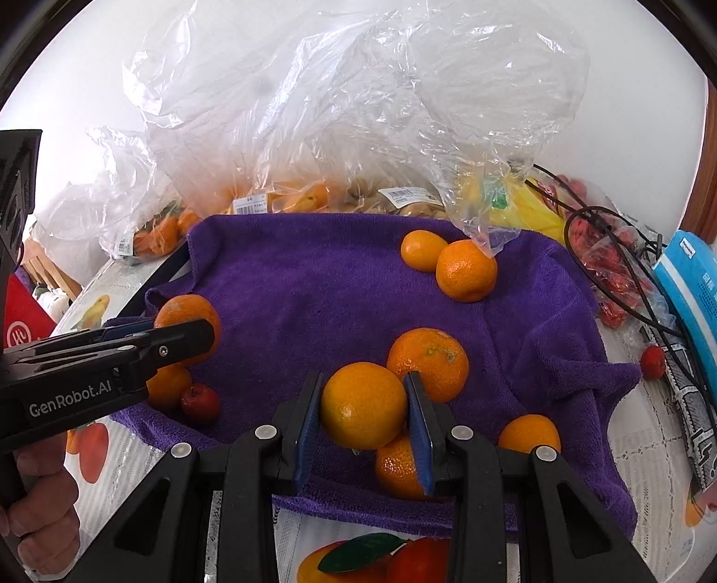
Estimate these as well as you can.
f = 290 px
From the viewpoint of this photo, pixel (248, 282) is 23.6 centimeters away.
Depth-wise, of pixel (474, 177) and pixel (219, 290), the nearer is pixel (474, 177).
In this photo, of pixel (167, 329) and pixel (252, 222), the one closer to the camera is pixel (167, 329).
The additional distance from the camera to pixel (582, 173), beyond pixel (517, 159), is 8.4 centimeters.
